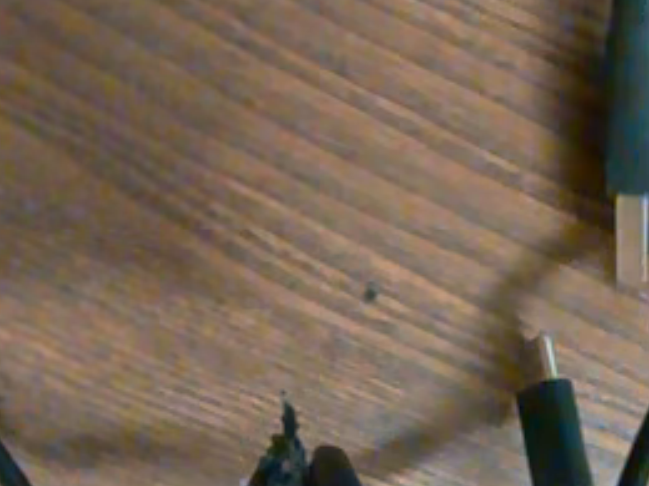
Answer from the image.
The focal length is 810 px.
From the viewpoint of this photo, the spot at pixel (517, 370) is 13.3 cm away.
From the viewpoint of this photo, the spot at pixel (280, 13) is 12.7 cm away.
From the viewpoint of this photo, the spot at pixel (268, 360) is 12.8 cm away.
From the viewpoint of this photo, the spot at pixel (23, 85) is 12.3 cm away.
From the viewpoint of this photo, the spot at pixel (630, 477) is 12.2 cm away.
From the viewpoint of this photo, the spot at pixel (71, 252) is 12.5 cm away.
